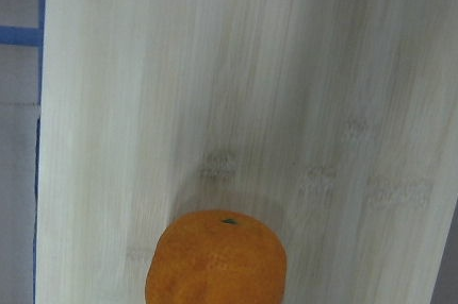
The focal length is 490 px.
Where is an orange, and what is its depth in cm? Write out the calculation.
Position in the image: (214, 292)
Opposite edges: (150, 268), (281, 303)
Size in the image = √((281 − 150)² + (303 − 268)²) = 136 px
Physical size ≈ 6.7 cm
Depth = focal length × physical size ÷ size in the image = 490 × 6.7 ÷ 136 = 24.1 cm
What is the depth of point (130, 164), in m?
0.282
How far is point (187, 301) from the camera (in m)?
0.232
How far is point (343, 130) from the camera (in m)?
0.277
